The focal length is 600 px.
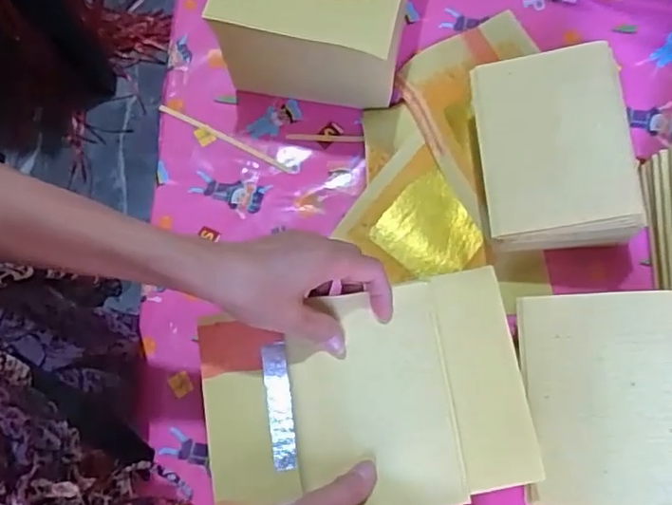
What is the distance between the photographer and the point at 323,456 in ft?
1.395

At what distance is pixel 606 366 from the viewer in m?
0.456

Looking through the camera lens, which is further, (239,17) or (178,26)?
(178,26)

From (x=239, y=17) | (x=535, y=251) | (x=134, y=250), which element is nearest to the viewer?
(x=134, y=250)

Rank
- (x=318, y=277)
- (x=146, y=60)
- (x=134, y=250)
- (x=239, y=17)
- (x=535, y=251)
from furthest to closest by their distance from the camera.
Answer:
(x=146, y=60)
(x=535, y=251)
(x=239, y=17)
(x=318, y=277)
(x=134, y=250)

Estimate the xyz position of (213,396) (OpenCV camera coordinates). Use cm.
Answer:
(-9.3, 10.9, 45.9)

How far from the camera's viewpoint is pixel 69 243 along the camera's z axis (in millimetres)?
363

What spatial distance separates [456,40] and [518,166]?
18.2cm

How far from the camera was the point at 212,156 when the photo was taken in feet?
2.015

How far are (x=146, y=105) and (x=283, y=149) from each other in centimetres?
98.2

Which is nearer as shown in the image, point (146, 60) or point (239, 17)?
point (239, 17)

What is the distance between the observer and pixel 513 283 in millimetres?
568

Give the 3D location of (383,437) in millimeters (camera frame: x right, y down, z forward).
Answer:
(34, 132, 431)

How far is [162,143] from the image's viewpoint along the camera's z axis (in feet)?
2.037

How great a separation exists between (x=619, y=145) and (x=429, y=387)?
247 mm

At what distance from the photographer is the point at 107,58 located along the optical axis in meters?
1.479

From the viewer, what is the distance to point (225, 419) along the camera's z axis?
460 millimetres

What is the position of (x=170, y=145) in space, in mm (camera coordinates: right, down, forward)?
(-170, -110, 622)

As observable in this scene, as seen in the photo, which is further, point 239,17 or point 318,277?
point 239,17

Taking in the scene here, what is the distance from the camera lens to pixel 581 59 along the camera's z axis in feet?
1.673

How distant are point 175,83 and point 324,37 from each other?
8.58 inches

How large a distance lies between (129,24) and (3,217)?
134.0cm

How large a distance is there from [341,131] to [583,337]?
0.992ft
